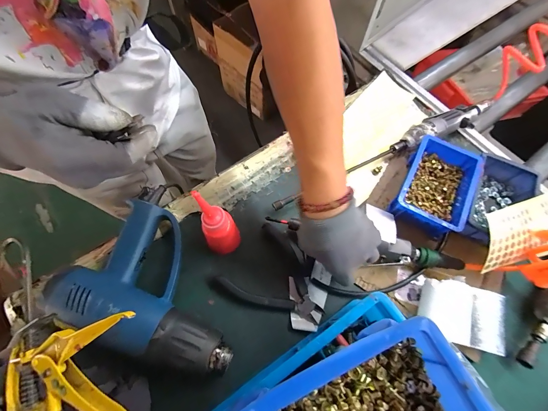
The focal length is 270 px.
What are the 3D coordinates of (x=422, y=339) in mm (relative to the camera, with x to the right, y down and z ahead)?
(131, 118, 238)

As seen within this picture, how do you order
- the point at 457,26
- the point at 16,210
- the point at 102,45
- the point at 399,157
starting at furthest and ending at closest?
the point at 16,210, the point at 457,26, the point at 399,157, the point at 102,45

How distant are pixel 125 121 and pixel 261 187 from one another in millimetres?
263

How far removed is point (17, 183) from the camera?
123.6 cm

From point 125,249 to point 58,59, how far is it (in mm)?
237

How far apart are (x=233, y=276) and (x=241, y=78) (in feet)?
3.815

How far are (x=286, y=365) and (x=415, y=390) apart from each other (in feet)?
0.404

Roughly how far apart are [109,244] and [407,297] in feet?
1.498

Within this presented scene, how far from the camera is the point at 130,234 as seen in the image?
0.390 metres

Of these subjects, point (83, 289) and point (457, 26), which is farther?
point (457, 26)

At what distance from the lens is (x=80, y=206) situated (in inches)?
50.73

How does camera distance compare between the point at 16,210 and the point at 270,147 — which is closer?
the point at 270,147

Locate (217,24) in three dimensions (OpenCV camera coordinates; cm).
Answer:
(-24.3, -78.2, 117.3)

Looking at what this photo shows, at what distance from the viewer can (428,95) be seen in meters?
0.571

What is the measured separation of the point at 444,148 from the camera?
0.460m

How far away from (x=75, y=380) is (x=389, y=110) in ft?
2.188

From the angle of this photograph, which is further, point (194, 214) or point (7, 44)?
point (194, 214)

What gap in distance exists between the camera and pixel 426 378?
24.7 centimetres

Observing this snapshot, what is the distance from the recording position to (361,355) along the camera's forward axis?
0.229m

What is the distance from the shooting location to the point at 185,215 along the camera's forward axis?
444 millimetres

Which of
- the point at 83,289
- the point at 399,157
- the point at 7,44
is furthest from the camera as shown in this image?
the point at 399,157

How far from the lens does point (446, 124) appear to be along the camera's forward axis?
482 mm

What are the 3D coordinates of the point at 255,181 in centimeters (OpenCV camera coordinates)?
(-3.2, -4.2, 47.4)
